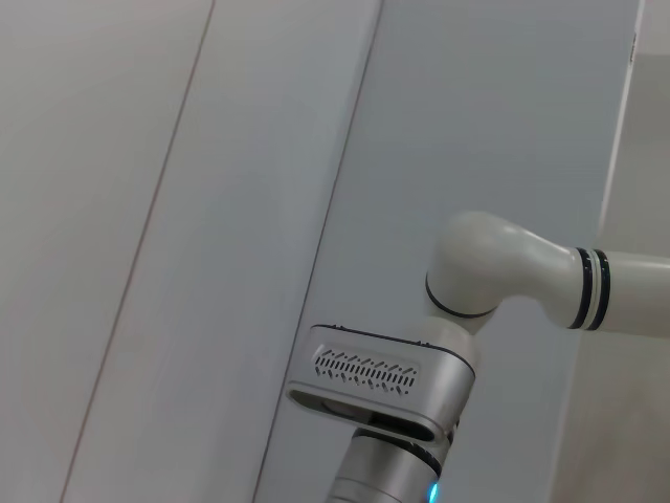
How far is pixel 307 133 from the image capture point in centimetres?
83.5

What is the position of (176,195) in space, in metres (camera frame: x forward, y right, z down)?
(0.620, -0.147, -0.057)

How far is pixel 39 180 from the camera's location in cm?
47.7

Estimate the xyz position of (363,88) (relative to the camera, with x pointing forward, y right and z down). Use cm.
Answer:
(96.3, 5.4, -25.0)

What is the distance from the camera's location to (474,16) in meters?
0.94

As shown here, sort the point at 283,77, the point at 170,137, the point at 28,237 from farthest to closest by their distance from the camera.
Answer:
the point at 283,77
the point at 170,137
the point at 28,237

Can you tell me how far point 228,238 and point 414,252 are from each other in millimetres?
292

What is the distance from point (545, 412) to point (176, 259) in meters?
0.49

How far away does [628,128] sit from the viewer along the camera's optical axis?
5.827 ft

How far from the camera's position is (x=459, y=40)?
3.089 feet

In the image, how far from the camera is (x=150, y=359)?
2.067 feet

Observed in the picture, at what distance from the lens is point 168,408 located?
670 millimetres

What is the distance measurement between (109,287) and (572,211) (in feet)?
1.95

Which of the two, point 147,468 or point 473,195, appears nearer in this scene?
point 147,468

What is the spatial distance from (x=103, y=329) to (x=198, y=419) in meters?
0.21

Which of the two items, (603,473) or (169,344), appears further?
(603,473)

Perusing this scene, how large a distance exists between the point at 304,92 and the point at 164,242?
11.90 inches

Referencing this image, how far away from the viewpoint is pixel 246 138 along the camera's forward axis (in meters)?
0.71

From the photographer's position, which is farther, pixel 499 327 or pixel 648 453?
pixel 648 453

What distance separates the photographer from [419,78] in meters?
0.94

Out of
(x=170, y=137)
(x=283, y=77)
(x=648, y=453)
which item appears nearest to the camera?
(x=170, y=137)

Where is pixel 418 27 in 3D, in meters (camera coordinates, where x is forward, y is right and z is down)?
(0.962, 0.135, -0.340)

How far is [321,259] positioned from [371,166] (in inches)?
6.10
